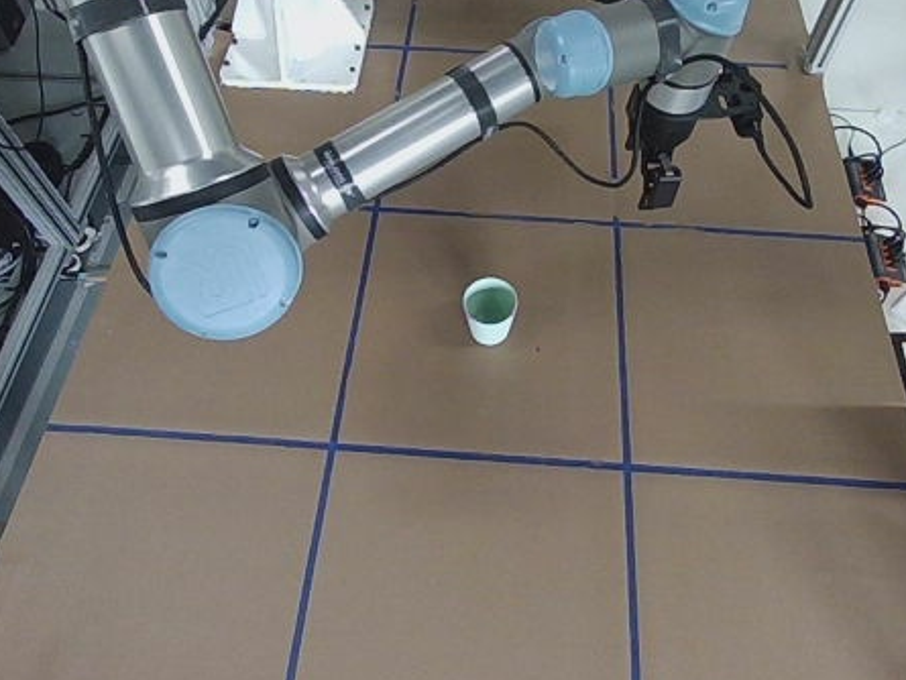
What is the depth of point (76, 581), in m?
0.927
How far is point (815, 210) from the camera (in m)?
1.253
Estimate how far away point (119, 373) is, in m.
1.084
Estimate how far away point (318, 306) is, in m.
1.148
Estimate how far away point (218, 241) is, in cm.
59.0
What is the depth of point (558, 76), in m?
0.686
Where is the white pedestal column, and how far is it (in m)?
(290, 25), 1.369 m
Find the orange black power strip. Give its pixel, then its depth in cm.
(880, 231), 130.6 cm
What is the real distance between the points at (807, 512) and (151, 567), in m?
0.835
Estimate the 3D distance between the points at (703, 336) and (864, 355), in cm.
23.1
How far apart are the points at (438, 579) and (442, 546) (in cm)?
3.8
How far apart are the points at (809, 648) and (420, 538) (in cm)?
47.8
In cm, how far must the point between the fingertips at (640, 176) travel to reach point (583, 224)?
28.2
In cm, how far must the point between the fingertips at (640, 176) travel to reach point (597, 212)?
29.7
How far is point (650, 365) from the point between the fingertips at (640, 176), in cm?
29.9
